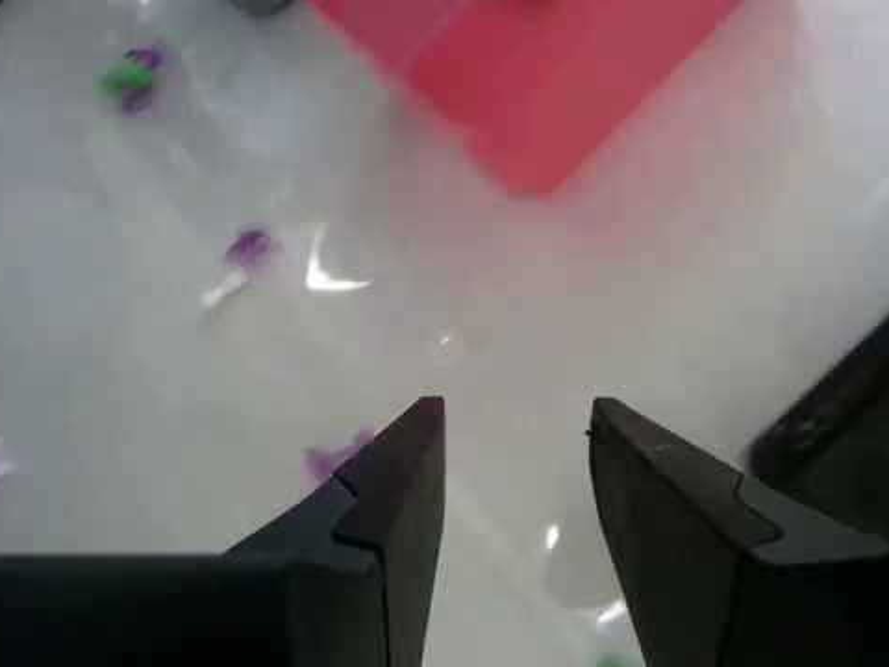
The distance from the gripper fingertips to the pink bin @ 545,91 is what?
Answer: 12.5 centimetres
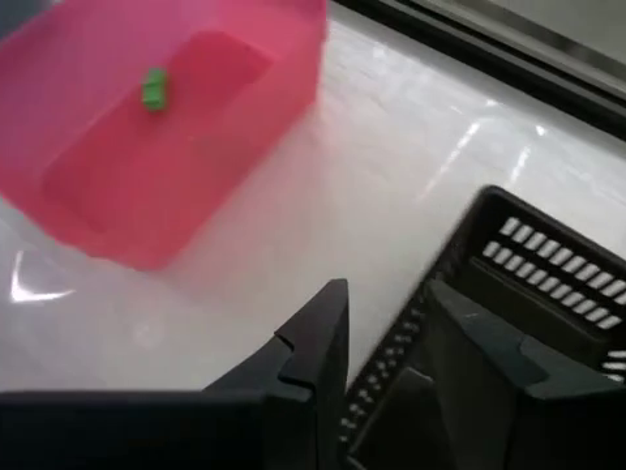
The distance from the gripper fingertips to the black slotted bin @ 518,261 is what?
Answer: 13.8 centimetres
